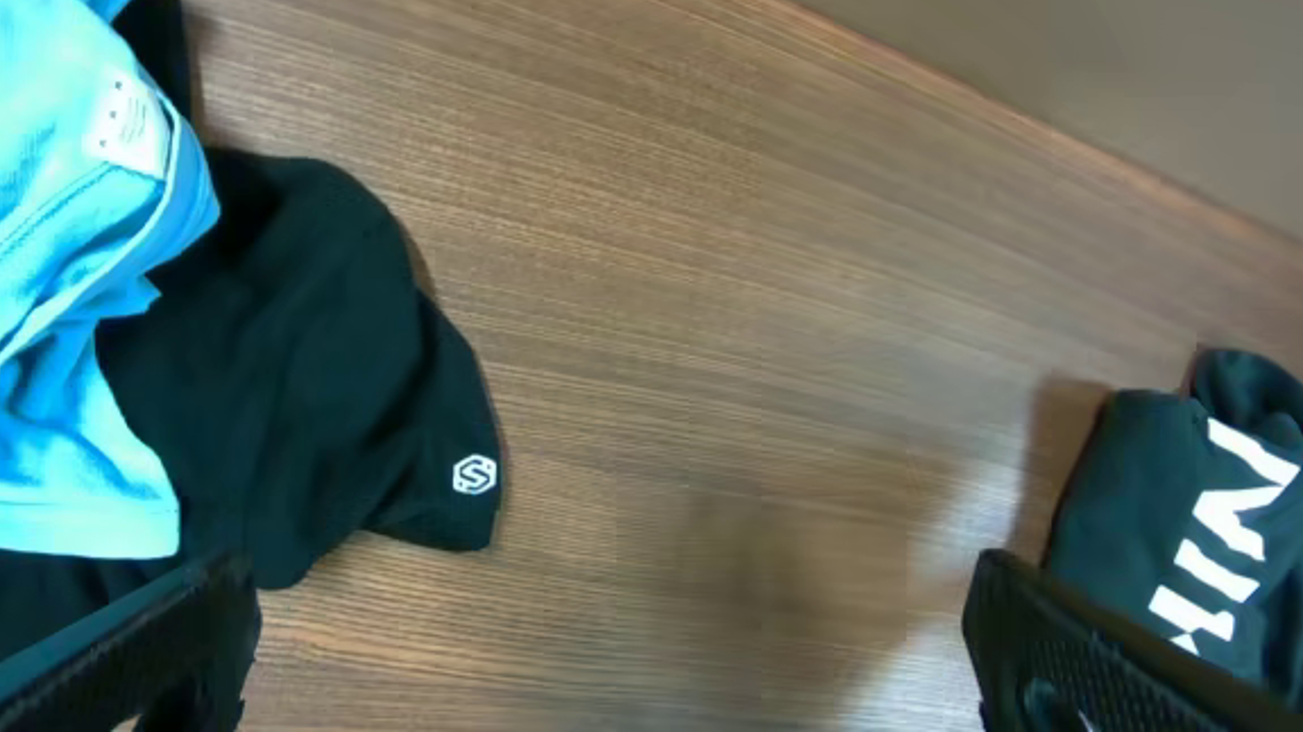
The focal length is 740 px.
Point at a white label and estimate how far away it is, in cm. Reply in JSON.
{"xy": [125, 139], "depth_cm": 22.0}
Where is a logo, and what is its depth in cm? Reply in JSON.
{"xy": [477, 467], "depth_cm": 31.2}
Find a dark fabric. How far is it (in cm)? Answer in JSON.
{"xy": [291, 370], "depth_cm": 27.6}
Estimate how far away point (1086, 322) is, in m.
0.475
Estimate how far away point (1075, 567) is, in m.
0.420
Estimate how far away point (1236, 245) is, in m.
0.537
